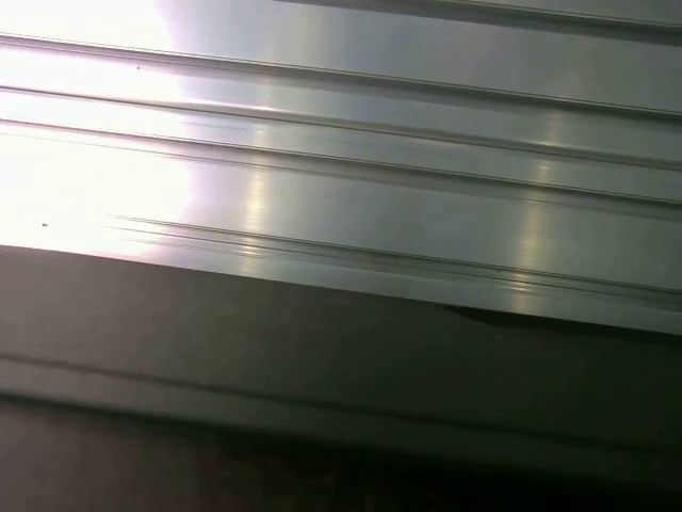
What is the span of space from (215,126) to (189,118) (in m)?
0.014

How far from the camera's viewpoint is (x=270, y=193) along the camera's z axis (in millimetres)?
205

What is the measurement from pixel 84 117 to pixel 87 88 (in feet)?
0.047

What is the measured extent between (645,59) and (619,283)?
4.03 inches

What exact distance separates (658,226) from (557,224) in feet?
0.152

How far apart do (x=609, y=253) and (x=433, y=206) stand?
8.6 cm

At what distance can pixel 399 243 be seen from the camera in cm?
20.5

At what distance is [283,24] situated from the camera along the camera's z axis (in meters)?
0.195

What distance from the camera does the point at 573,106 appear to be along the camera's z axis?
7.56 inches

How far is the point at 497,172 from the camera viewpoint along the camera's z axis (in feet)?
0.646

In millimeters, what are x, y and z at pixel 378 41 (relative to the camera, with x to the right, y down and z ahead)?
(18, -102, 194)

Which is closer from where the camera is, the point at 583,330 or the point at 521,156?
the point at 521,156

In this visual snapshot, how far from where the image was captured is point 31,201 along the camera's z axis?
0.686 ft

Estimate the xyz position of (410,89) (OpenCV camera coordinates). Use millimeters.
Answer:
(33, -80, 195)

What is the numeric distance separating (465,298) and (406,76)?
11.1cm

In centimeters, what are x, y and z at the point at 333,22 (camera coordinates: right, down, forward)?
(-0.3, -11.1, 19.4)

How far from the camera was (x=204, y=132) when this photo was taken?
202 mm

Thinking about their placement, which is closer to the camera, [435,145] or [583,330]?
[435,145]

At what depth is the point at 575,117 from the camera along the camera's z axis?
193mm

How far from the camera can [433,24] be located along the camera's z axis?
19.2 centimetres
